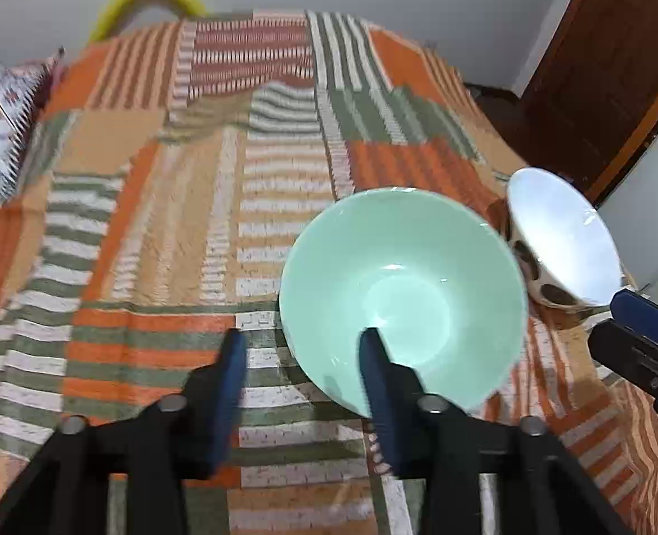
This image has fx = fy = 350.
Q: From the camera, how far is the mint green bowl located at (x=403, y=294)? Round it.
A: about 24 cm
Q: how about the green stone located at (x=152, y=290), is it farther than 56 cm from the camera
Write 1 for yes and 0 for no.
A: not in frame
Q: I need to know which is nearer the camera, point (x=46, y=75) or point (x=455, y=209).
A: point (x=455, y=209)
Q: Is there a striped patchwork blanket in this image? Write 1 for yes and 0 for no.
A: 1
